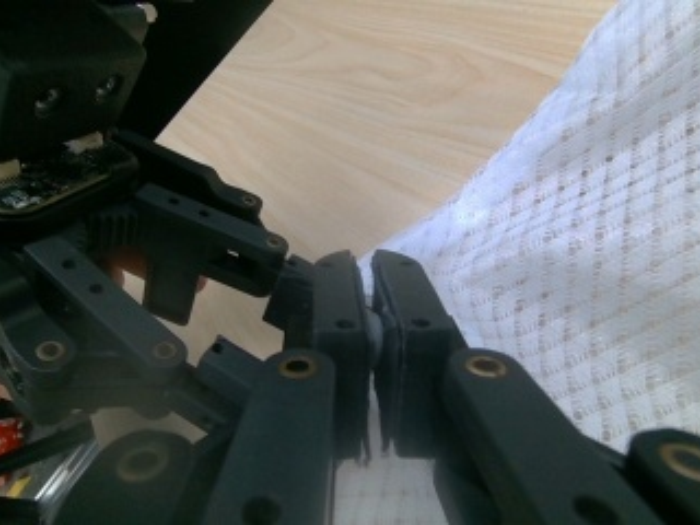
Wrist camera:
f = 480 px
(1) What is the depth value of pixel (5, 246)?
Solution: approx. 4.3 in
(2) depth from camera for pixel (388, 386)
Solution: approx. 3.1 in
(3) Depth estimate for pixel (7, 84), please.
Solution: approx. 3.7 in
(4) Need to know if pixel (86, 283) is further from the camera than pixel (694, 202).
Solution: nope
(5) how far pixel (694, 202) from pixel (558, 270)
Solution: approx. 1.5 in
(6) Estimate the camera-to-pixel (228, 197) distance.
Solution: approx. 6.4 in
